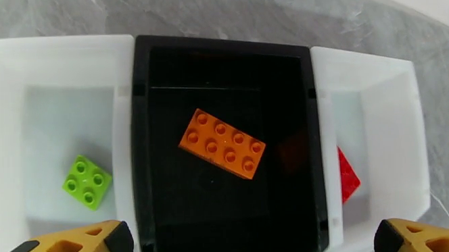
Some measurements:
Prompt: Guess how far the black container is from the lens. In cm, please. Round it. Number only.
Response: 22

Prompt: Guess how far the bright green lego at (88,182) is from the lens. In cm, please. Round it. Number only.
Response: 17

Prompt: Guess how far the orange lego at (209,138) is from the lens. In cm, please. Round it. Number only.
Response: 21

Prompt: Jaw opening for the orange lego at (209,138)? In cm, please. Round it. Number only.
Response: 3

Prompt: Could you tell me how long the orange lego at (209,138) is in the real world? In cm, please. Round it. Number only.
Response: 6

